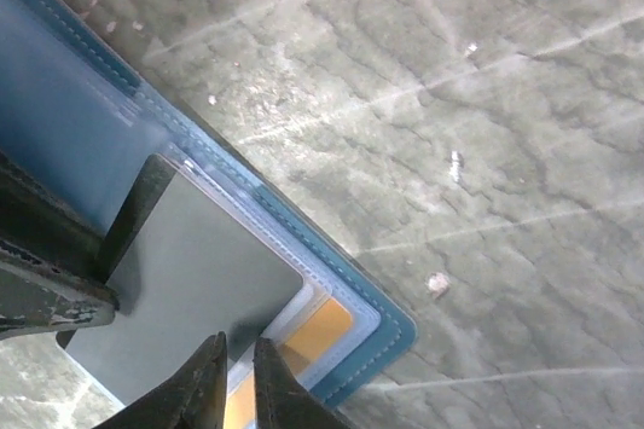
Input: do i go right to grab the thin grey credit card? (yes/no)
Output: no
